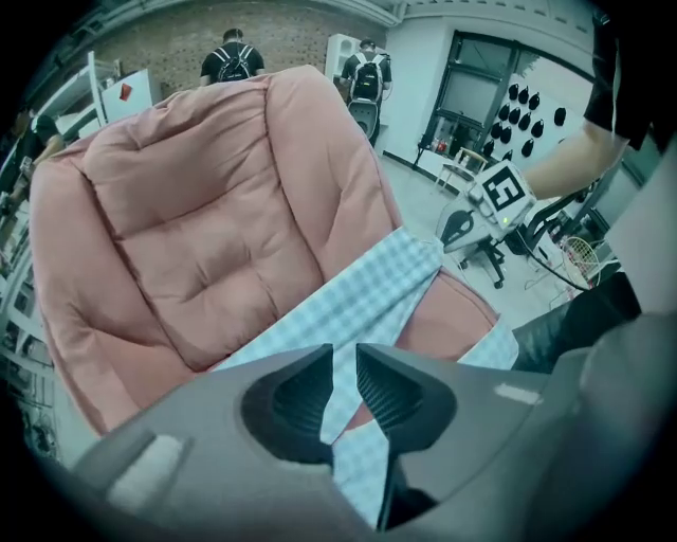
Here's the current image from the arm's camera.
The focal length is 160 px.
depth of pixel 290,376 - 66 mm
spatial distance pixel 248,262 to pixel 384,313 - 282 mm
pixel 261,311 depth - 321 mm
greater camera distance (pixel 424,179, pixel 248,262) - pixel 424,179
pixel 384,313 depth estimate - 198 mm
